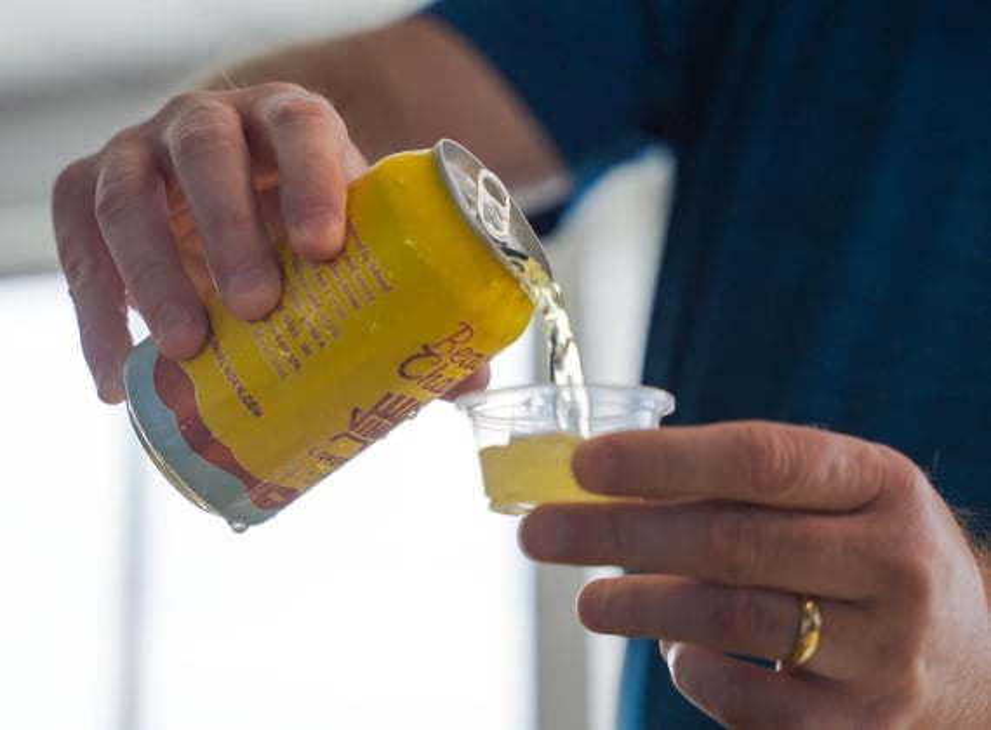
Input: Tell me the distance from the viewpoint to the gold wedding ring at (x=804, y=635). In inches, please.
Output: The depth is 19.3 in.
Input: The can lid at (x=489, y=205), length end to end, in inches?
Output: 2.0 in.
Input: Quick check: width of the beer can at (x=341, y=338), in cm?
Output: roughly 6.1 cm
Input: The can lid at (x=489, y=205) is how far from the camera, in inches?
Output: Looks like 22.1 in.
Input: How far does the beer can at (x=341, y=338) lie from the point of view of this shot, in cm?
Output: Looks like 54.3 cm.
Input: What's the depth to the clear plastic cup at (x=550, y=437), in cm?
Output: Depth: 52.9 cm.
